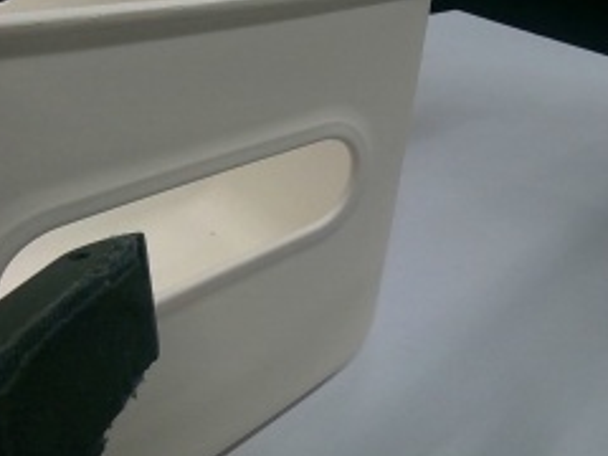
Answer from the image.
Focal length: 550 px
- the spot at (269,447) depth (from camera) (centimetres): 19.4
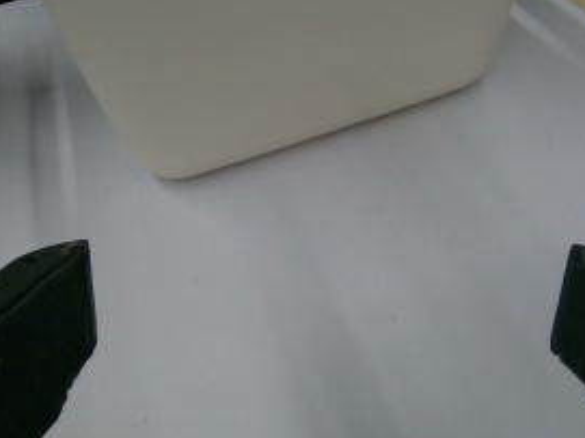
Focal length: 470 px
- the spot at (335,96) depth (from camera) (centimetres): 26.9
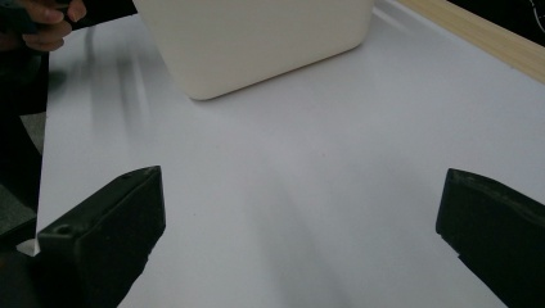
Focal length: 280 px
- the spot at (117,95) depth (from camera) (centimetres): 34.9
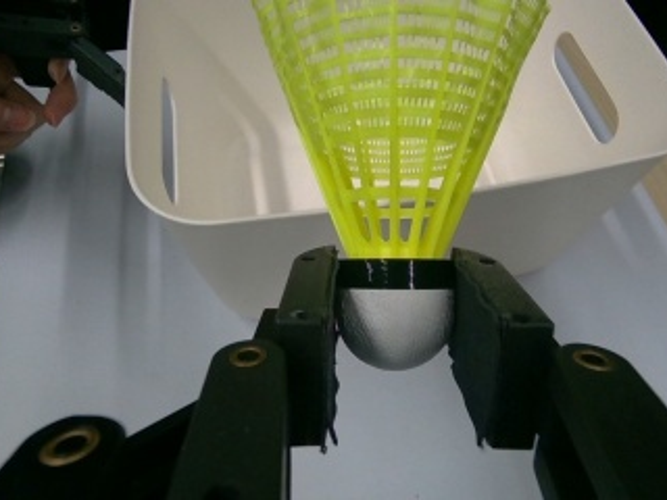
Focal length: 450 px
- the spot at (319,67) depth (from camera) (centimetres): 8.5
